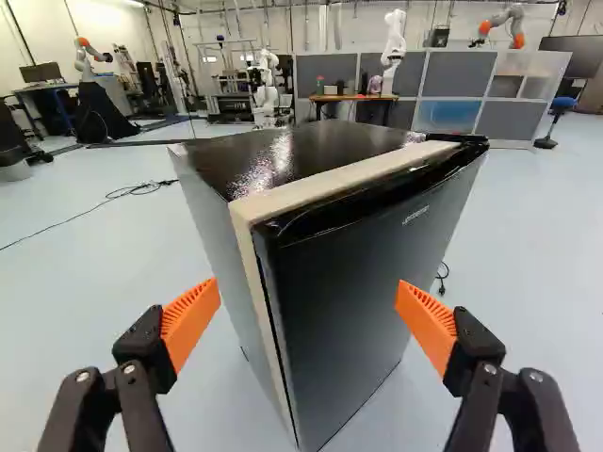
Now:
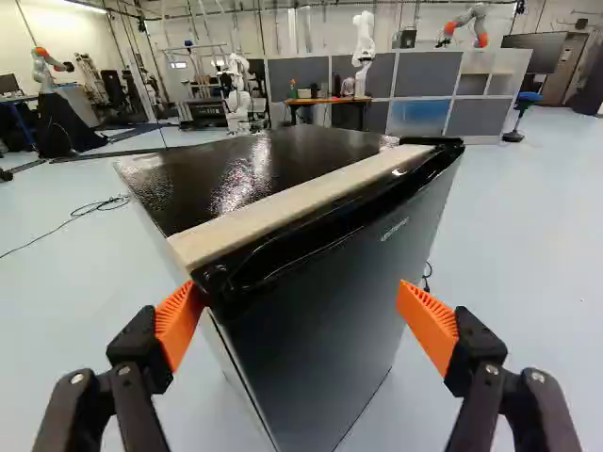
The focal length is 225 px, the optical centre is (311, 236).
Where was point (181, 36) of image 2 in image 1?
[213, 30]
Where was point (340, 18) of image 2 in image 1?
[371, 15]
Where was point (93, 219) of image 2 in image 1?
[127, 202]
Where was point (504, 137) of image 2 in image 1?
[536, 143]
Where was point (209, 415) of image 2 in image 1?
[226, 385]
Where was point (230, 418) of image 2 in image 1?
[244, 390]
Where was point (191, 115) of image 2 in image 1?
[219, 108]
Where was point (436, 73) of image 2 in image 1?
[468, 74]
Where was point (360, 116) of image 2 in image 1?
[385, 114]
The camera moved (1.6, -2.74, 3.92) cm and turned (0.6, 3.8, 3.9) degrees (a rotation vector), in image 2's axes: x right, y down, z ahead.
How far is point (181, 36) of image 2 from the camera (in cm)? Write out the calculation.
Match in image 1: (213, 30)
Lens distortion: too large to triangulate
Estimated depth ≈ 558.9 cm
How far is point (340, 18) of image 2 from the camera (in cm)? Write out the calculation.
Match in image 1: (371, 15)
Lens distortion: too large to triangulate
Estimated depth ≈ 570.1 cm
